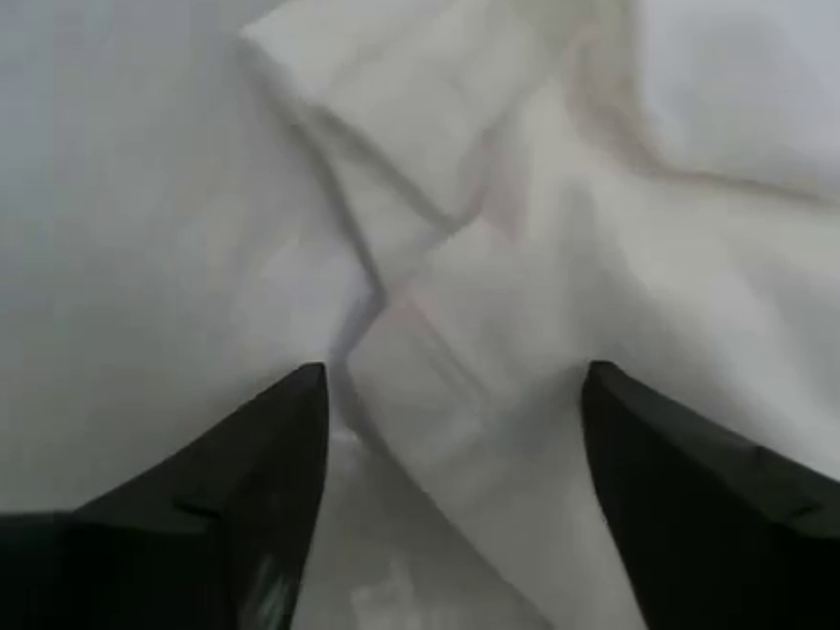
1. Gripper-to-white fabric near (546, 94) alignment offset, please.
23 mm to the right, 48 mm up
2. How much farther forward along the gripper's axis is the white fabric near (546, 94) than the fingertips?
45 mm
